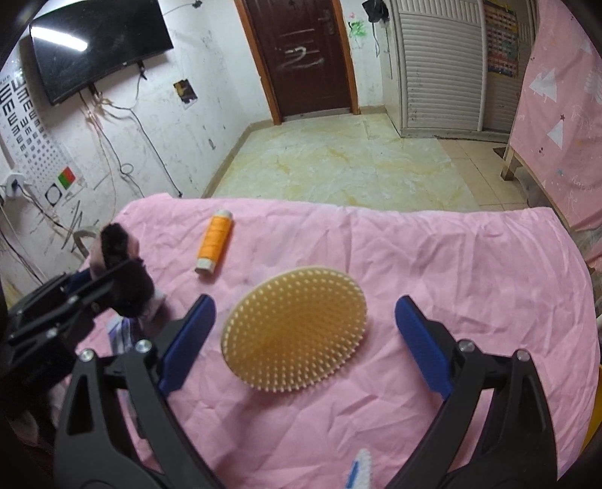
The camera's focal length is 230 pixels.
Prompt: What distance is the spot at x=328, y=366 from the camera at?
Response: 11 centimeters.

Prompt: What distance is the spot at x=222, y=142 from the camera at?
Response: 181 centimeters.

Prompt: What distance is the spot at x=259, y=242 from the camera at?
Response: 18 centimeters.

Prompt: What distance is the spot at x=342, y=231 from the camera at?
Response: 16 centimeters.

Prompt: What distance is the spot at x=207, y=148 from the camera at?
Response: 160 centimeters.

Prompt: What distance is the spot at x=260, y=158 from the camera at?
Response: 185 centimeters.

